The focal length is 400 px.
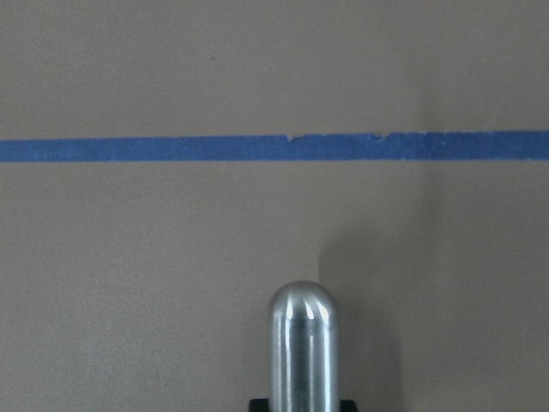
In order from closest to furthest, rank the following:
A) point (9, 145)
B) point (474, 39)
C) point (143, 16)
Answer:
point (474, 39), point (143, 16), point (9, 145)

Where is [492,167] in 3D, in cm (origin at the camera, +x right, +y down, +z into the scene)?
(7.5, -1.4, 13.6)

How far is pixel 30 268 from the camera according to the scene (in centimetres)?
18.6

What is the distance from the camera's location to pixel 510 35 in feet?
0.423

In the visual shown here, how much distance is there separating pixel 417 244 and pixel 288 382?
6.6cm

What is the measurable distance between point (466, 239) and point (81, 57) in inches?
6.53

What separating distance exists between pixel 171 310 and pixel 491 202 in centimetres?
13.3

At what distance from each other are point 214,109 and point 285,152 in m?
0.032

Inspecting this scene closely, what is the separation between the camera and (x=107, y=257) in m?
0.176

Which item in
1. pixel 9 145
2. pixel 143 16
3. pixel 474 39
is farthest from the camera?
pixel 9 145

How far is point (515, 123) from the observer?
0.435 ft

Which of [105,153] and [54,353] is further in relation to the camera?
[54,353]

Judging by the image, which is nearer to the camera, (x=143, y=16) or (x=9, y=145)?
(x=143, y=16)

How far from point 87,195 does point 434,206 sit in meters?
0.141

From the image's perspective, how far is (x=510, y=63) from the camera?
130 millimetres

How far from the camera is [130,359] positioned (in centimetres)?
18.2

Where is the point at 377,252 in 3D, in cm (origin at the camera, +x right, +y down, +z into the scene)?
(3.8, 1.7, 14.9)

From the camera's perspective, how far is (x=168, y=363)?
178mm

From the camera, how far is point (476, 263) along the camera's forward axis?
14.3cm

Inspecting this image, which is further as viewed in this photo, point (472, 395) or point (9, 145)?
point (9, 145)

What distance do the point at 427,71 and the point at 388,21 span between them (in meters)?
0.022

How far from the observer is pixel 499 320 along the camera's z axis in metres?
0.144

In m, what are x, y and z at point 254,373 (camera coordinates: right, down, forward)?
(-0.009, 0.070, 0.169)
